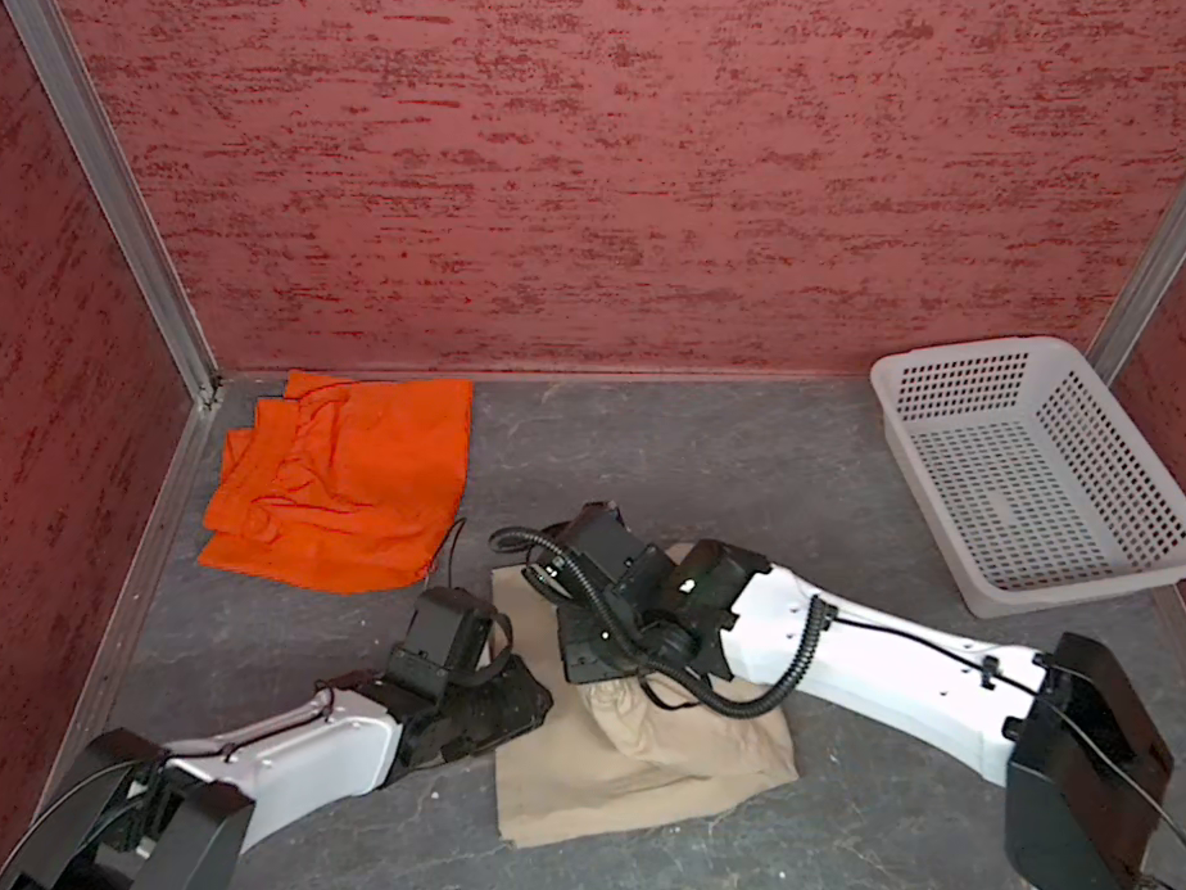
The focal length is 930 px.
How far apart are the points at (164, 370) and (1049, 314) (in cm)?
114.1
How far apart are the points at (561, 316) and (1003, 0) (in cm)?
58.9
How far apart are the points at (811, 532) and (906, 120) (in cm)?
46.2
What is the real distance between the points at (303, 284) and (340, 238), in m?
0.10
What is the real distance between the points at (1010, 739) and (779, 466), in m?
0.70
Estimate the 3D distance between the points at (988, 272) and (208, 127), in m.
0.91
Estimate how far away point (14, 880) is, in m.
0.45
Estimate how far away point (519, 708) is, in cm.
81.6
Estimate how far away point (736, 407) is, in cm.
121.7
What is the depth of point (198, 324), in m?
1.21
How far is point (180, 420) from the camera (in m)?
1.24
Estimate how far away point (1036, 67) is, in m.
0.94
